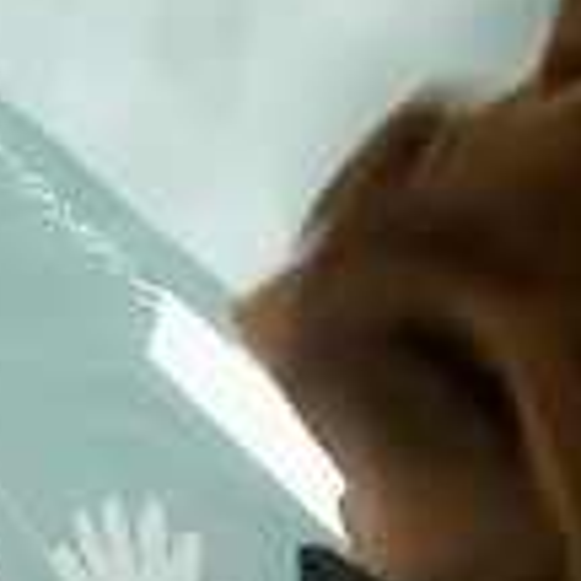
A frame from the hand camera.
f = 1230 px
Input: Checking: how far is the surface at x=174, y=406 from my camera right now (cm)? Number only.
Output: 36.5
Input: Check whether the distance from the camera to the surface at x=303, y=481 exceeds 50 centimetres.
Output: nope
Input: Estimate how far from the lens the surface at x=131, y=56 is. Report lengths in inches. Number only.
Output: 14.3
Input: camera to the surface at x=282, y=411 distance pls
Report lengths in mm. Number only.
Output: 331
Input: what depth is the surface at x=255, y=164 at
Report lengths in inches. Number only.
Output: 13.0
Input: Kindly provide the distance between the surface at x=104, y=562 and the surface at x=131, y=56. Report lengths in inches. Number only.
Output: 6.5
